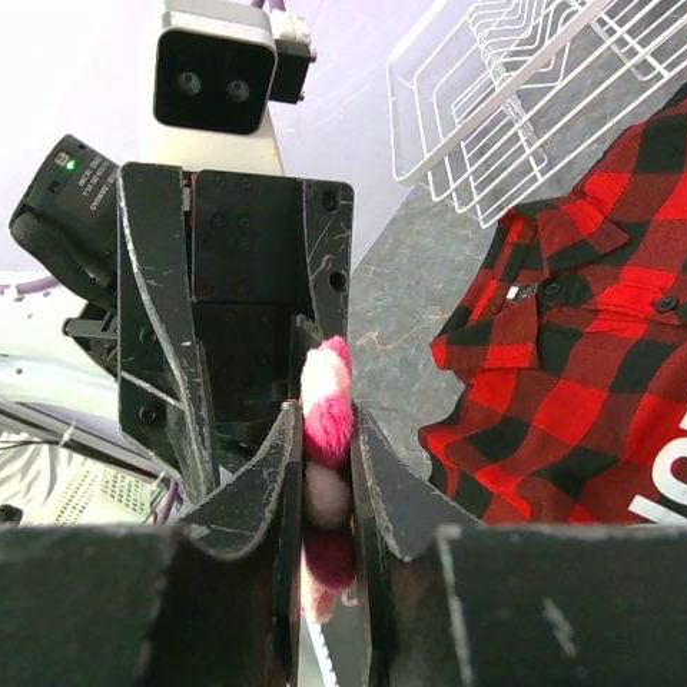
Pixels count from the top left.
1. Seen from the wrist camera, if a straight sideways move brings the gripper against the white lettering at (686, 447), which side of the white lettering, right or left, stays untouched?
Right.
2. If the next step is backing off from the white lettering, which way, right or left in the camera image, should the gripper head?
Left.
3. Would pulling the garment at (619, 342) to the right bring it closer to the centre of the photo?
No.
